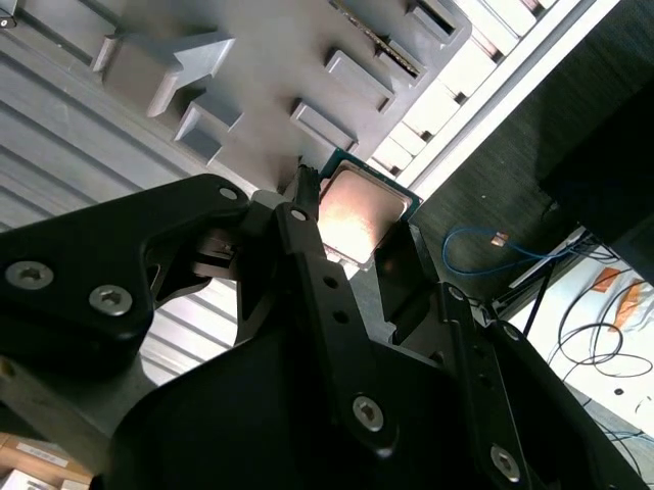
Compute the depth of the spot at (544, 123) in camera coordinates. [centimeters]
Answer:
116.2 centimeters.
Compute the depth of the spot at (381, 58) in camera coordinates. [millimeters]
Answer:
289 millimeters.
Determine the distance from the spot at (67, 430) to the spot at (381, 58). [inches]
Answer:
11.4 inches.
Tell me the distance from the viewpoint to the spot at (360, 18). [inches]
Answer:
11.7 inches.
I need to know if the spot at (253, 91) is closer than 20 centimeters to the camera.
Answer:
No.
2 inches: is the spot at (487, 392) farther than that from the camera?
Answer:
Yes.
